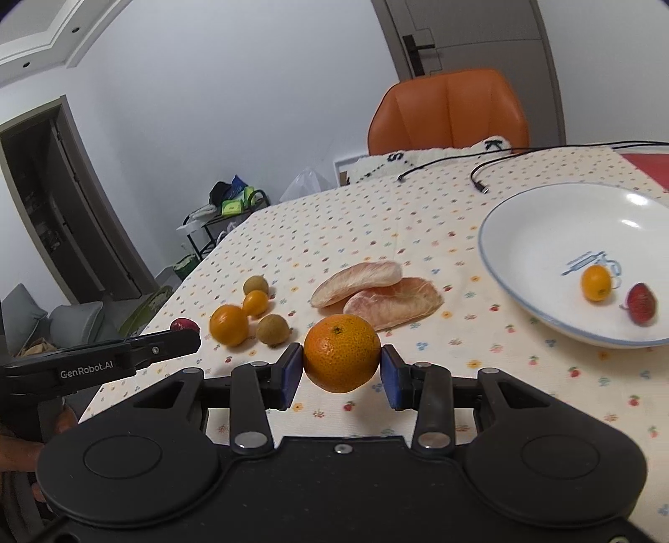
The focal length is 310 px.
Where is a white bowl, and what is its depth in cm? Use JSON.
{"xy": [523, 234], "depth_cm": 24.1}
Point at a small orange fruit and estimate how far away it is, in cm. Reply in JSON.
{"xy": [596, 282], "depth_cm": 15.9}
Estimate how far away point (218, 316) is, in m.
0.26
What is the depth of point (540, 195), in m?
0.25
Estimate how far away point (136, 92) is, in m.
1.64
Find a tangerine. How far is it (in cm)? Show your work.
Position in the image: (342, 353)
Opposite edges: (340, 313), (344, 392)
Span in pixels = √((344 − 340)² + (392 − 313)²) = 79 px
Real span ≈ 3.6 cm
Depth = focal length × real span ÷ span in pixels = 310 × 3.6 ÷ 79 = 14.1 cm
